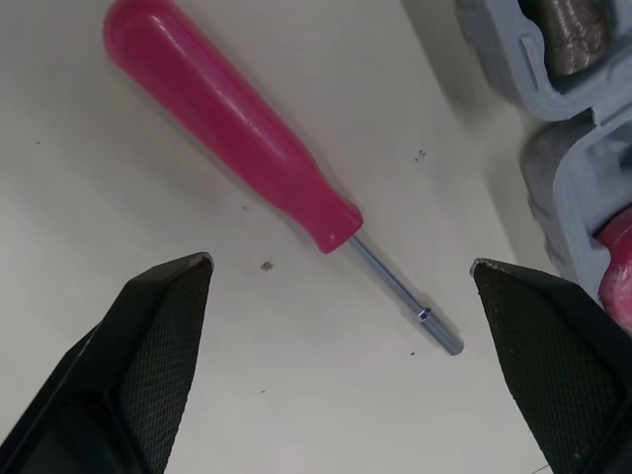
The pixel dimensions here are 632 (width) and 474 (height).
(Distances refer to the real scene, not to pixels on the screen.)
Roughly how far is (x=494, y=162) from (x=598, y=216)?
0.172 feet

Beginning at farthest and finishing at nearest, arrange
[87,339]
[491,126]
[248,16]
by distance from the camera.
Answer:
[491,126], [248,16], [87,339]

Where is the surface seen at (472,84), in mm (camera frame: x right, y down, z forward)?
(47, -47, 116)

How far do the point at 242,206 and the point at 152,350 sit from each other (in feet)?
0.22

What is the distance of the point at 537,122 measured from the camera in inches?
5.01

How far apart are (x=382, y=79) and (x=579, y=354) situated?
0.09 m

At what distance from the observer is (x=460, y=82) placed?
115 millimetres

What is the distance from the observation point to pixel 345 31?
10.6 cm

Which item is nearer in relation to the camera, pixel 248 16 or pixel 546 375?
pixel 546 375

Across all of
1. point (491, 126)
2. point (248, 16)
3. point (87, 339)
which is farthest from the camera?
point (491, 126)

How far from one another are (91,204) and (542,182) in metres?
0.14

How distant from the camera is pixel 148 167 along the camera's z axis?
114mm

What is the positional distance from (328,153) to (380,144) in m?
0.02

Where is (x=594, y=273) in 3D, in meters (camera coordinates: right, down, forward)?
(0.104, 0.012, 0.143)

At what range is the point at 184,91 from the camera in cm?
9.9

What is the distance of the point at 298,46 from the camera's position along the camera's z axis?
0.11 meters

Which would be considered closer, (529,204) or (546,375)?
(546,375)

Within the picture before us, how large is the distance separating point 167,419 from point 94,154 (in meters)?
0.08

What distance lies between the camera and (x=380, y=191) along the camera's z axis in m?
0.13

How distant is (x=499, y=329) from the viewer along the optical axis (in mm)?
90

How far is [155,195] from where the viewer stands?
11.9cm

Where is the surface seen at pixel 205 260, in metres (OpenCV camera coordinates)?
(-0.028, 0.005, 0.098)
